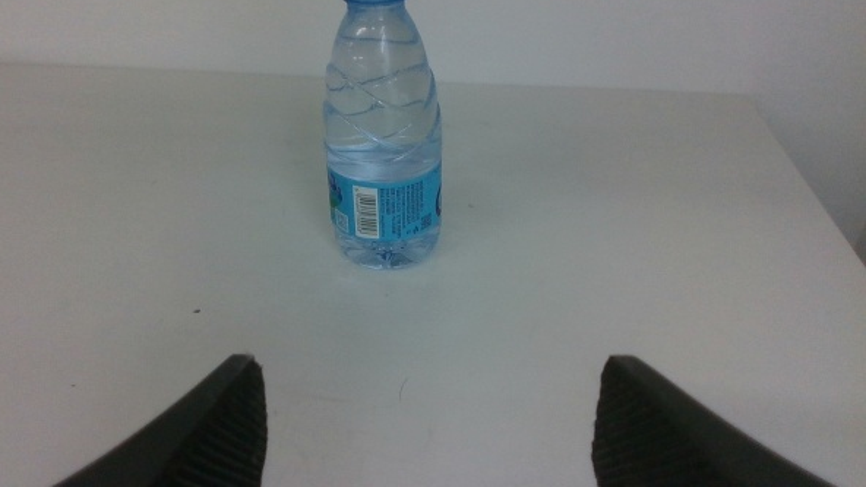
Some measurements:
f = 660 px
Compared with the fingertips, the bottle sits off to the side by 16mm left.
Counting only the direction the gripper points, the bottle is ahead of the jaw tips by 232mm.
